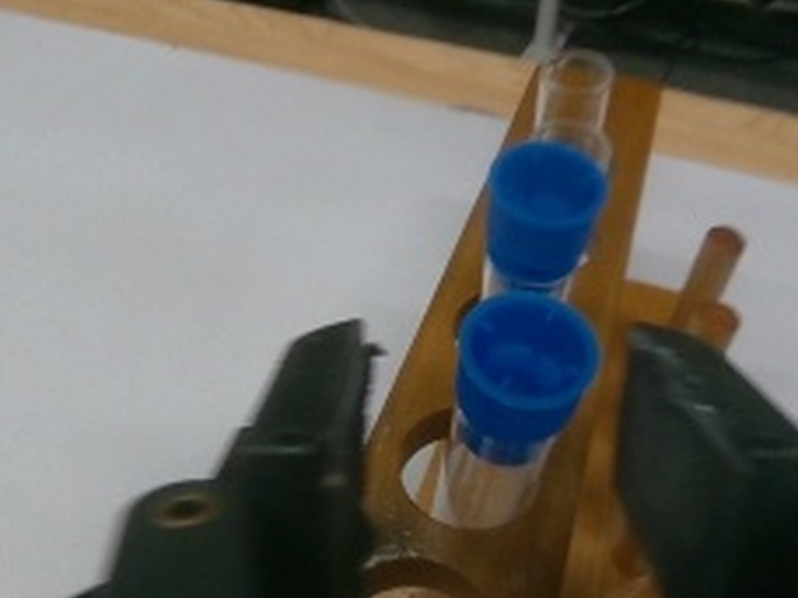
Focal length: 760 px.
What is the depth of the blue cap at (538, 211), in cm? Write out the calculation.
Physical size: about 1.4 cm
Edges: (491, 206), (595, 218)
Size in pixels = sqrt((595 - 491)^2 + (218 - 206)^2) = 105 px
Distance from the camera = focal length * physical size / size in pixels = 760 * 1.4 / 105 = 10.1 cm
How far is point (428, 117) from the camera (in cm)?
34.9
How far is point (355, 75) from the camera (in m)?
0.411
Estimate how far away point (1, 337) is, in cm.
24.9
